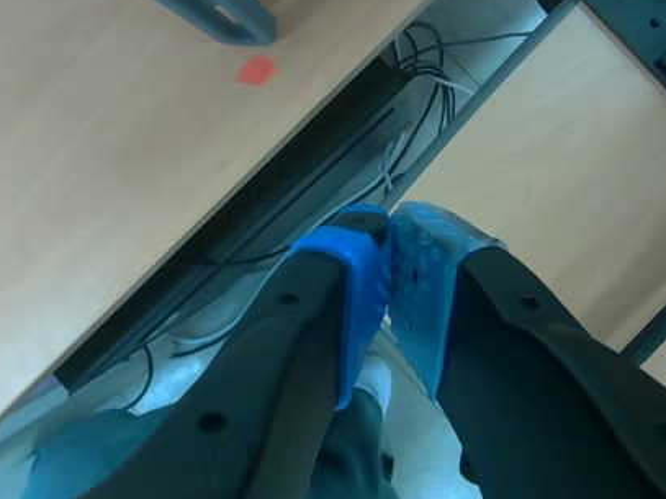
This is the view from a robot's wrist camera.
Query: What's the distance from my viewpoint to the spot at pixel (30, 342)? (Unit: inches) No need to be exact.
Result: It's roughly 20 inches from the lens.
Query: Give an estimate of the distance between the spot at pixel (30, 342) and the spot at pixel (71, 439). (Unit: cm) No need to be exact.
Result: That's roughly 33 centimetres.
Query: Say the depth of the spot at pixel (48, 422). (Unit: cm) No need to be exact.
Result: I'd estimate 82 centimetres.
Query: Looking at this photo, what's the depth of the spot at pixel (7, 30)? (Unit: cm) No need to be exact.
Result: Approximately 47 centimetres.
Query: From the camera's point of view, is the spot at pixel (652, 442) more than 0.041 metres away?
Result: yes
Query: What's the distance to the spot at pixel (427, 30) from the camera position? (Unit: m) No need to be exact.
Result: That's 1.01 metres.
